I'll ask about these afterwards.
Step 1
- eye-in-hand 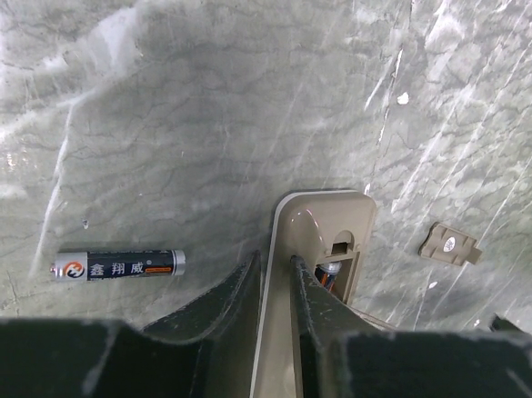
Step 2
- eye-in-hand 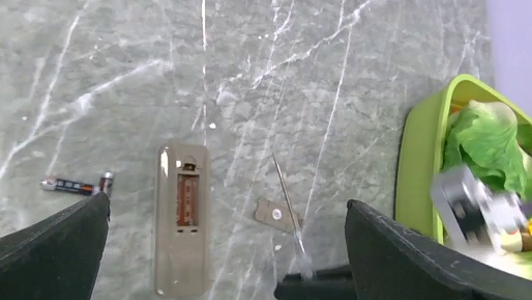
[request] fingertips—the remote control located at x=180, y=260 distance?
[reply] I estimate 20.9 centimeters.
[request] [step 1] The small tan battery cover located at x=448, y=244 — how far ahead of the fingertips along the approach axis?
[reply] It's 5.8 centimeters.
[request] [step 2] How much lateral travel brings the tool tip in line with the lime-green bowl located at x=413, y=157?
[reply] Best guess: 21.9 centimeters right.
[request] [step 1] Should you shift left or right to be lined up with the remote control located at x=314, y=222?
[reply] It's right for the remote control located at x=314, y=222.
